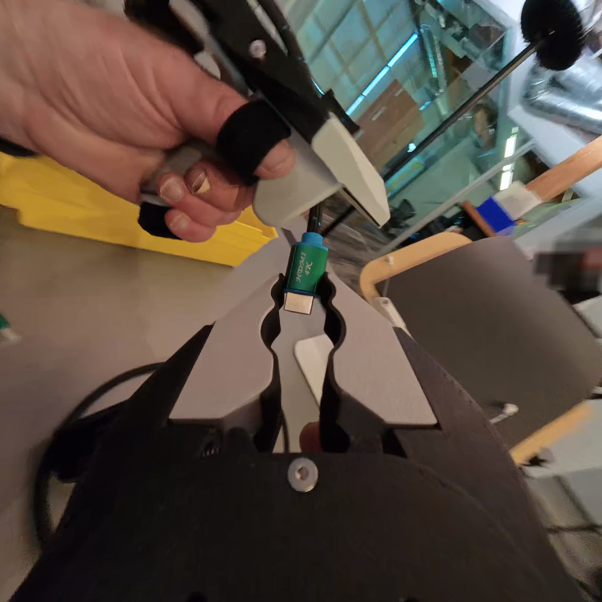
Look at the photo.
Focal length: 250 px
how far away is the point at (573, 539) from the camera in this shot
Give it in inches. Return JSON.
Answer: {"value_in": 129.1}
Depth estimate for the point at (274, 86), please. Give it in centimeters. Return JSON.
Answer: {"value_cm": 10.7}
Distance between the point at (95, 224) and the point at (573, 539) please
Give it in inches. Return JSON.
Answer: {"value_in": 227.1}
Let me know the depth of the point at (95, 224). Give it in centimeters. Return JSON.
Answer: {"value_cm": 28.0}
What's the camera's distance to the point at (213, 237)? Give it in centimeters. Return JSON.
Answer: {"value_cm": 36.4}
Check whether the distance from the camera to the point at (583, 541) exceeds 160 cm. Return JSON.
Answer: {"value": true}
